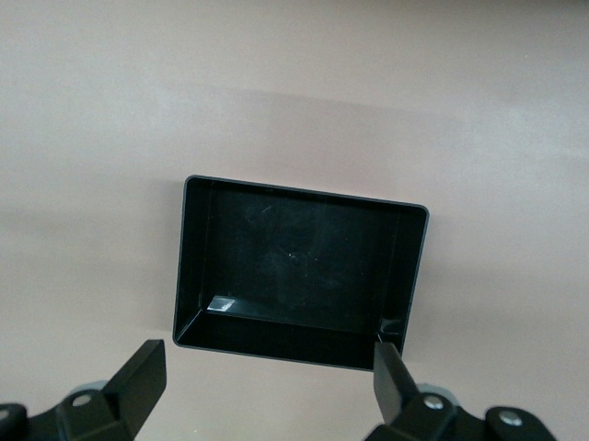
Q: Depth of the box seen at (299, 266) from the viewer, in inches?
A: 22.6
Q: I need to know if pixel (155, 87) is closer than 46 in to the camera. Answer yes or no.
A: Yes.
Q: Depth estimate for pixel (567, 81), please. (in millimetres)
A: 524
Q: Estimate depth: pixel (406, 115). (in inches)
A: 21.1
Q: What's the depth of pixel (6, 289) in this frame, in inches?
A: 23.4
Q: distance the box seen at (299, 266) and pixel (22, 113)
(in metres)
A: 0.497
